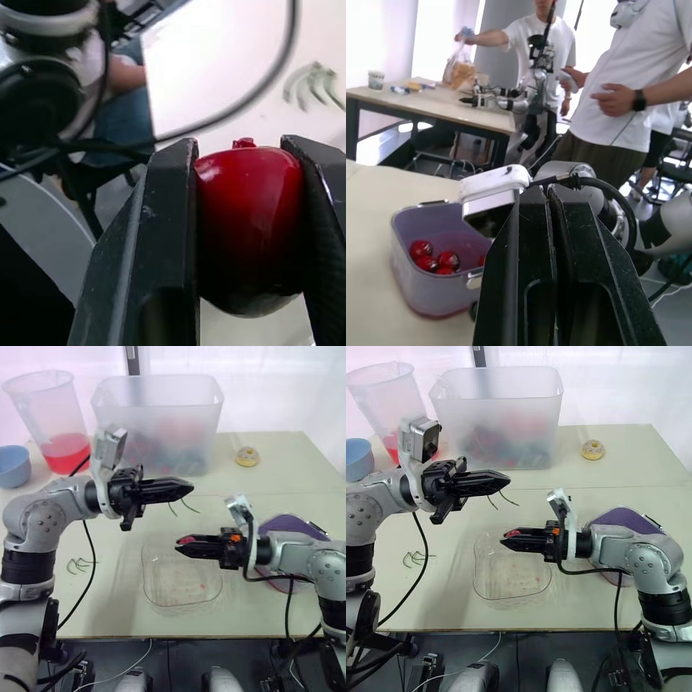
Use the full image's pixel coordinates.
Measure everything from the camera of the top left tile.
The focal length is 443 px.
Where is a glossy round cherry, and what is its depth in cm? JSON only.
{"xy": [249, 229], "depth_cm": 7.4}
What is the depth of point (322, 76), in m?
0.354
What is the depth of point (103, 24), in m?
0.295
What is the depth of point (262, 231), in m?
0.073
